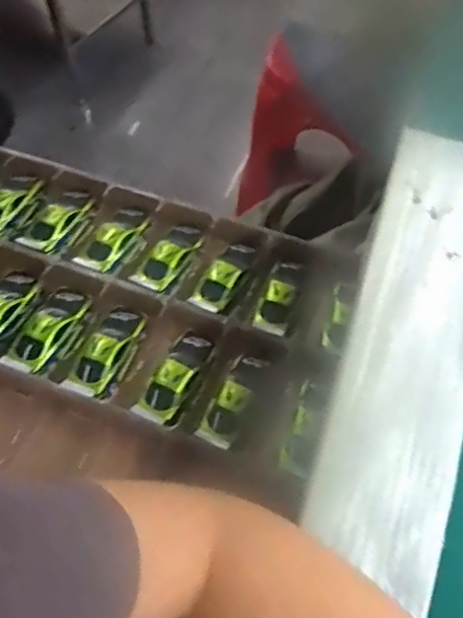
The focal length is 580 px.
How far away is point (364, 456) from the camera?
1.281ft

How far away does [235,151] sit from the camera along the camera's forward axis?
145.0 cm

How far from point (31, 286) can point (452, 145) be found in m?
0.521

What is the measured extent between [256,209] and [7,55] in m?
1.129

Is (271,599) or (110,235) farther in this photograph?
(110,235)

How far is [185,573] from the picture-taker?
0.297m

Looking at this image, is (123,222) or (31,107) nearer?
(123,222)

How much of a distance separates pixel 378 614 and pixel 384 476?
0.091 meters

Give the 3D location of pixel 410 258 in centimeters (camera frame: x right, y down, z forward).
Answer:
(15.4, -4.4, 48.6)

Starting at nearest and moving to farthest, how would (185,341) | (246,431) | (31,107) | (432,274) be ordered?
(432,274), (246,431), (185,341), (31,107)

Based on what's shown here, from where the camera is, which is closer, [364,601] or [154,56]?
[364,601]

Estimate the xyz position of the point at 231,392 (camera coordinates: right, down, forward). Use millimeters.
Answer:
(2, 93, 645)

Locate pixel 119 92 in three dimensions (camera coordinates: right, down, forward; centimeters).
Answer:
(-35.7, -70.6, 192.1)

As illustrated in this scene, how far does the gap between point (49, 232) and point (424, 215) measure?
0.498 meters

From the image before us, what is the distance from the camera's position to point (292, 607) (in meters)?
0.328

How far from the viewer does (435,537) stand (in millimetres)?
361

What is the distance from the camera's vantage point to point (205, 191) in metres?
1.475

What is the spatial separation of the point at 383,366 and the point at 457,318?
78 millimetres

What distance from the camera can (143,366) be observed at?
2.256 feet

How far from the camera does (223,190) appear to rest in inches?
58.03

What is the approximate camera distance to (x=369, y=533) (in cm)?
36.4

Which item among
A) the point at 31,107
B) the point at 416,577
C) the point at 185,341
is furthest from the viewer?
the point at 31,107

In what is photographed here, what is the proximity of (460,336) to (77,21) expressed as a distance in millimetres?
1528
